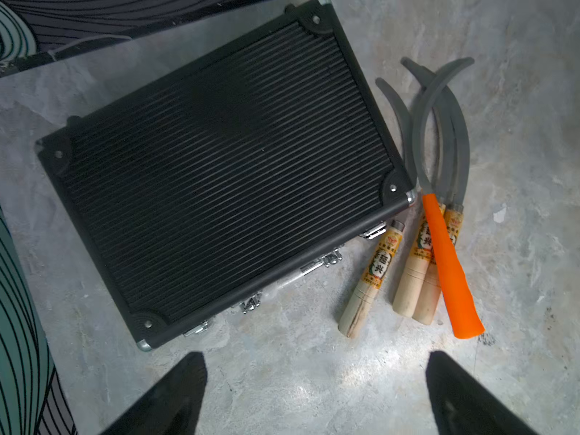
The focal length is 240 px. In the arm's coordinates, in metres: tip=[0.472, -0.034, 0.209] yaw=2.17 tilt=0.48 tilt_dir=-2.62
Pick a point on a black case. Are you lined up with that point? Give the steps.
Black case: pixel (214, 180)
Where the gripper would land: (308, 269)
Offset right in the image ≈ -0.087 m
Offset up in the image ≈ 0.087 m
Image right, in the arm's axes = (cos(yaw), sin(yaw)) = (cos(2.17), sin(2.17)) = (-0.564, 0.826)
Image up, in the arm's axes = (-sin(yaw), cos(yaw)) = (-0.826, -0.564)
Move = offset right × image right + offset up × image up = -0.087 × (-0.564, 0.826) + 0.087 × (-0.826, -0.564) = (-0.023, -0.121) m
Target = tip + move = (0.472, -0.034) + (-0.023, -0.121) = (0.449, -0.155) m
Length of the move = √((-0.023)² + (-0.121)²) = 0.123 m
Lined up (within 0.02 m)? 0.123 ≥ 0.02, so no
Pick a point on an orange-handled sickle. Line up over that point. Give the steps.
Orange-handled sickle: pixel (465, 322)
Where the gripper would land: (308, 269)
Offset right in the image ≈ 0.161 m
Offset up in the image ≈ -0.047 m
Image right, in the arm's axes = (cos(yaw), sin(yaw)) = (cos(2.17), sin(2.17)) = (-0.564, 0.826)
Image up, in the arm's axes = (-sin(yaw), cos(yaw)) = (-0.826, -0.564)
Move = offset right × image right + offset up × image up = 0.161 × (-0.564, 0.826) + (-0.047) × (-0.826, -0.564) = (-0.052, 0.159) m
Target = tip + move = (0.472, -0.034) + (-0.052, 0.159) = (0.420, 0.125) m
Length of the move = √((-0.052)² + 0.159²) = 0.167 m
Lined up already (within 0.02 m)? 0.167 ≥ 0.02, so no
